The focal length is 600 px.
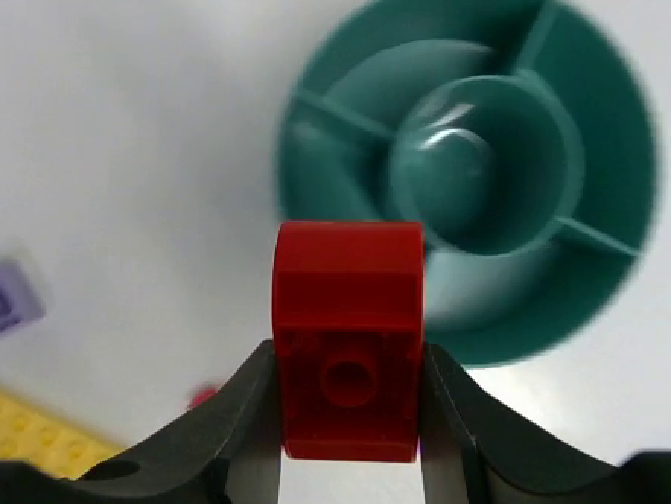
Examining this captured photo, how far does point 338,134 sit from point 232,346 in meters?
0.13

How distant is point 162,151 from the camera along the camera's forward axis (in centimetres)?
31.6

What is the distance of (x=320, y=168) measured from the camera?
0.27 meters

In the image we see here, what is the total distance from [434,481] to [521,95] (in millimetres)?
143

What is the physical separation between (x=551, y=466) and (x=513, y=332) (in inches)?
7.46

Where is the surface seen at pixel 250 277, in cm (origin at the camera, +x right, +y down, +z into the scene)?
(-4.5, 1.4, 31.8)

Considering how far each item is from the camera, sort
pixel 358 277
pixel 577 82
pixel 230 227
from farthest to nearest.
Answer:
pixel 230 227, pixel 577 82, pixel 358 277

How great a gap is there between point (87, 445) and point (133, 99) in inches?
7.11

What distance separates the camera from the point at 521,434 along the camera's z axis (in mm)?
85

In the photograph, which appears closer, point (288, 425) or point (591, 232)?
point (288, 425)

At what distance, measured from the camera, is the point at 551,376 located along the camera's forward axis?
0.32 meters

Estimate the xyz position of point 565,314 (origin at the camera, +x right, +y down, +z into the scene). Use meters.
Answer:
(0.094, 0.026, 0.241)

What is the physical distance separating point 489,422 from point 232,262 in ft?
0.79

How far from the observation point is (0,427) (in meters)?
0.31

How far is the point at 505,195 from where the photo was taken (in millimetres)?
276

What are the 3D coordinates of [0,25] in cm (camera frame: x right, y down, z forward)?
(-17.1, -11.6, 31.3)

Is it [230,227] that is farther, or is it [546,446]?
[230,227]

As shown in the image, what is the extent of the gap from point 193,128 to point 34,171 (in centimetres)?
8.5

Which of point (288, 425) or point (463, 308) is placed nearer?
point (288, 425)

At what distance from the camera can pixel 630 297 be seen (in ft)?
1.05

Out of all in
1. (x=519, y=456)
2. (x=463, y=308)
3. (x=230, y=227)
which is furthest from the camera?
(x=230, y=227)

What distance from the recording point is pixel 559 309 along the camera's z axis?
0.25 meters

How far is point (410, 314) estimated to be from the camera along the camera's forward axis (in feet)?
0.41
